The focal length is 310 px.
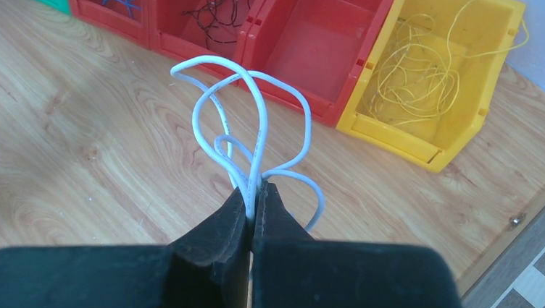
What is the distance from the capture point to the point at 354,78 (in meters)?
0.306

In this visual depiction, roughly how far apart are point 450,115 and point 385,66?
93mm

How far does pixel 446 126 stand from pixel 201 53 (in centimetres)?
28.5

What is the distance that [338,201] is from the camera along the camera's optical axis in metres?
0.362

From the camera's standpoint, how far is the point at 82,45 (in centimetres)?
41.5

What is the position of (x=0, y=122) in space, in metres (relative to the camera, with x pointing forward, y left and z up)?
(0.400, 0.362, 0.042)

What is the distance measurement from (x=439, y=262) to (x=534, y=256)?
39.0cm

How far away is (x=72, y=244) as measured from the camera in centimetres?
36.7

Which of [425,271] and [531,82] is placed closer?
[425,271]

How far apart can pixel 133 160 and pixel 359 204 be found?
27.9 centimetres

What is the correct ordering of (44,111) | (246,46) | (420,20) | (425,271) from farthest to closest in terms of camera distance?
1. (44,111)
2. (420,20)
3. (246,46)
4. (425,271)

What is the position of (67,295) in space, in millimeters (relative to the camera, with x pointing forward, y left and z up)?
(30, 20, -14)

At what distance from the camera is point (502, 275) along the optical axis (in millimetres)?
318

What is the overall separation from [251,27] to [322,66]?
0.111 metres

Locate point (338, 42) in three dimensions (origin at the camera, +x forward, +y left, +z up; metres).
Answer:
(0.395, -0.084, 0.142)

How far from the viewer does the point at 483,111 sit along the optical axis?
295mm

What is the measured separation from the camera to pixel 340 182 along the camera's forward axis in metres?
0.366

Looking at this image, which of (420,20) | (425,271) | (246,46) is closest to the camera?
(425,271)

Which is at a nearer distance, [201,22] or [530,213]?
[530,213]

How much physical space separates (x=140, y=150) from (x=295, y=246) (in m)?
0.390

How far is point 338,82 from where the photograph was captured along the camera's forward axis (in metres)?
0.385

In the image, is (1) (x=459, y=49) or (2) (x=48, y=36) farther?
(2) (x=48, y=36)

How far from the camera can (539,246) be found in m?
0.321
